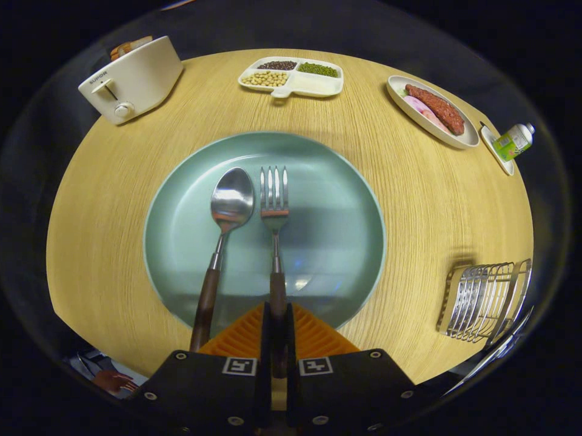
the fork at <275, 242> distance from the point at <426, 131> ... 29.0 cm.
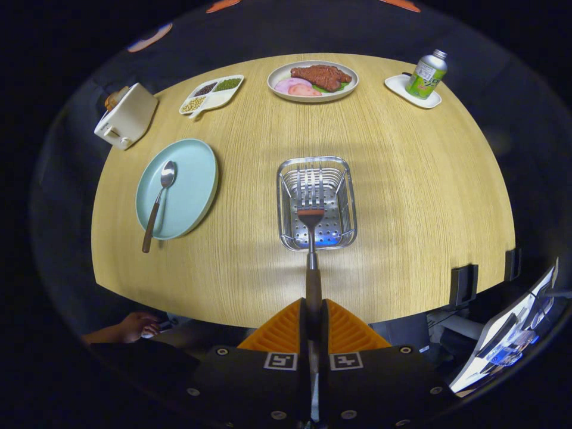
the spoon at <168, 174> distance from the pale blue plate at <190, 185> ... 6.7 cm.
